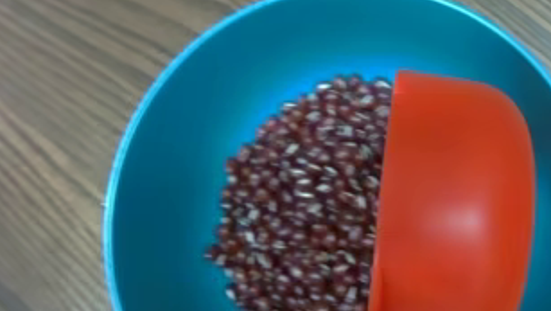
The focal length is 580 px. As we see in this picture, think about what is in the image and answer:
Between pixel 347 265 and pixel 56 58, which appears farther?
pixel 56 58

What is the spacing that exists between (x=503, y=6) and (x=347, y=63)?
0.10 meters

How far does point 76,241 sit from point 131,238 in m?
0.12

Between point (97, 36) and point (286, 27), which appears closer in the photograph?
point (286, 27)

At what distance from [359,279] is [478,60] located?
9.6 centimetres

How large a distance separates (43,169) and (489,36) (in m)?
0.25

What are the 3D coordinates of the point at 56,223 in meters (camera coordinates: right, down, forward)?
(-0.113, 0.037, 0.330)

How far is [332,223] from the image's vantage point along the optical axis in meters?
0.23

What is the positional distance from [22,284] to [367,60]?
0.22 meters

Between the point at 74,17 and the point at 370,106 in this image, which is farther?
the point at 74,17

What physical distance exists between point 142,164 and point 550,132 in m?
0.14

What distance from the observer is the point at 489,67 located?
7.93 inches

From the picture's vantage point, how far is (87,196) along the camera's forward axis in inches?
12.90

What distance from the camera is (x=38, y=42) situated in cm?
34.7

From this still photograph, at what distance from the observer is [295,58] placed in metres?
0.24

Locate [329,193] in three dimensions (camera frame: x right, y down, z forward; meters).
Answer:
(0.023, 0.015, 0.236)

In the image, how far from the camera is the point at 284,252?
242 millimetres

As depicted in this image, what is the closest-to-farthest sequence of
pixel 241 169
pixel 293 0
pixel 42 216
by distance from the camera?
pixel 293 0 < pixel 241 169 < pixel 42 216

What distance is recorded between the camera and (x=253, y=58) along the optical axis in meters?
0.23

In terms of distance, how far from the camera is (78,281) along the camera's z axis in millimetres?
323

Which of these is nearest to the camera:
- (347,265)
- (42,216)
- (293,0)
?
(293,0)

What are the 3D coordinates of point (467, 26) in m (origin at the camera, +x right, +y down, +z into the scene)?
(0.064, -0.043, 0.191)

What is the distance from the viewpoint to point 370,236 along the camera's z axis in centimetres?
22.7
